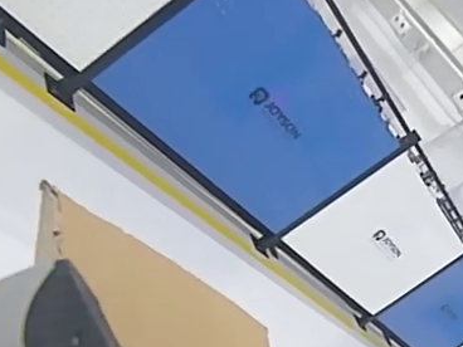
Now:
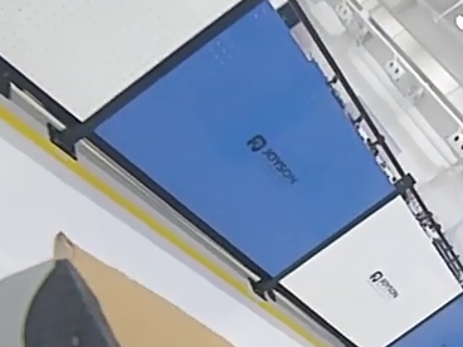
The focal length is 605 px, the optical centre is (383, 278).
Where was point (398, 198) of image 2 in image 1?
[402, 155]
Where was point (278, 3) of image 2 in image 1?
out of view
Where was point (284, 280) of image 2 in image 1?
[287, 237]
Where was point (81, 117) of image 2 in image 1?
[78, 67]
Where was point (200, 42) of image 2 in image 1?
out of view
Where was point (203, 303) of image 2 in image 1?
[204, 261]
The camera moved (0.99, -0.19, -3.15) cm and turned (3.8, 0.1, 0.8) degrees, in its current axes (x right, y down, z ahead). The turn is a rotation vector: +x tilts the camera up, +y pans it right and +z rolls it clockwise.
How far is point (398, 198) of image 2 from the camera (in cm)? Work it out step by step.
In image 1: (402, 155)
Lens distortion: small
Without the rotation = (402, 155) rotated by (-3.8, -0.1, -0.8) degrees = (399, 196)
Shift in y = 196 − 198 = -2 px, too small to triangulate
Depth ≈ 371.5 cm
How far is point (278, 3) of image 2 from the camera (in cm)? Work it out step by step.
In image 1: out of view, so can't triangulate
Depth ≈ 251.1 cm
